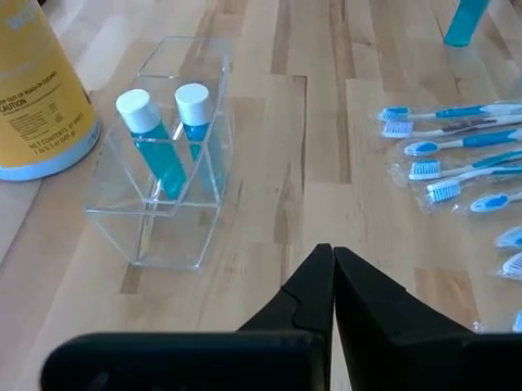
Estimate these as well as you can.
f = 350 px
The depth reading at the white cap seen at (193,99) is 236mm.
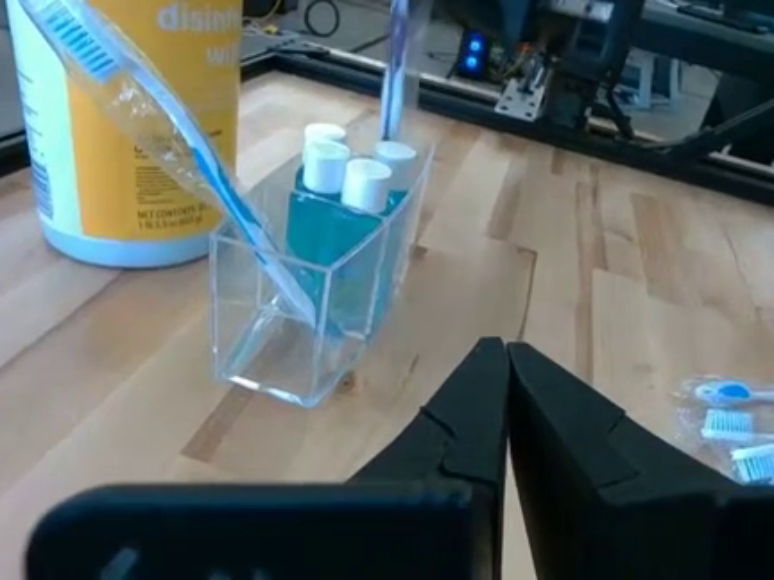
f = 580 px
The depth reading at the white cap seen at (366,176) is 281mm.
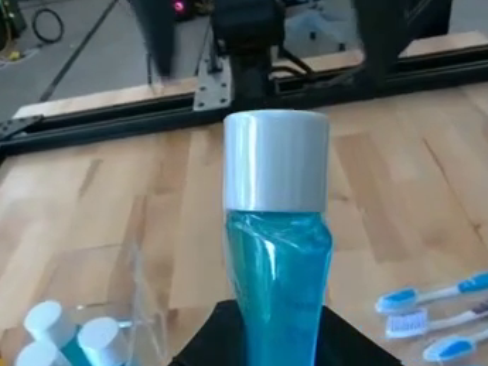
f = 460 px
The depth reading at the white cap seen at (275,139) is 87mm.
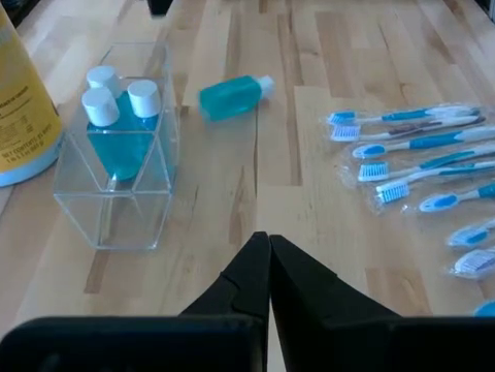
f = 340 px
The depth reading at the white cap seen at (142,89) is 252mm.
